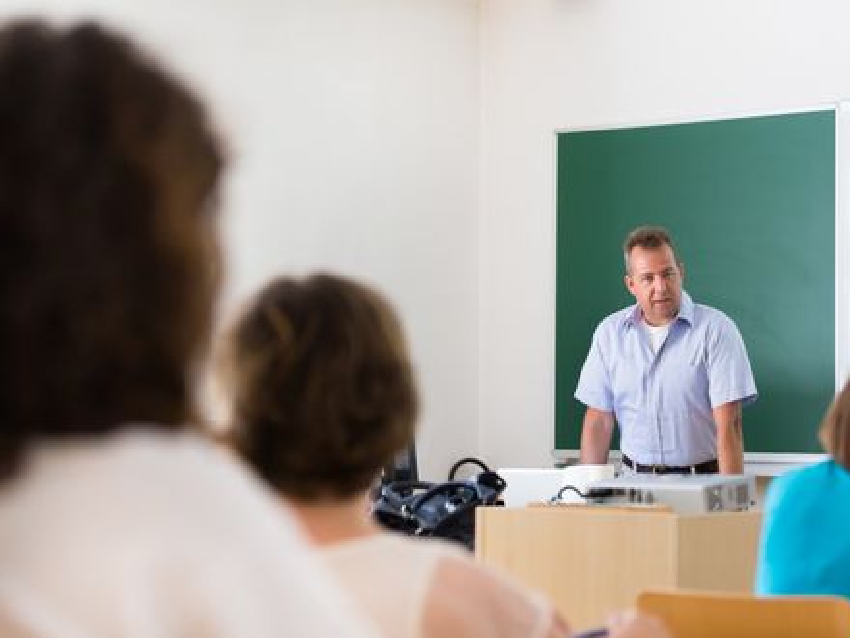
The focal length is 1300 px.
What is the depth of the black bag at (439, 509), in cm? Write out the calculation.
Edges: (374, 514), (505, 482)
Physical size ≈ 40.3 cm
Size in pixels = √((505 − 374)² + (514 − 482)²) = 135 px
Depth = focal length × physical size ÷ size in pixels = 1300 × 40.3 ÷ 135 = 388.1 cm
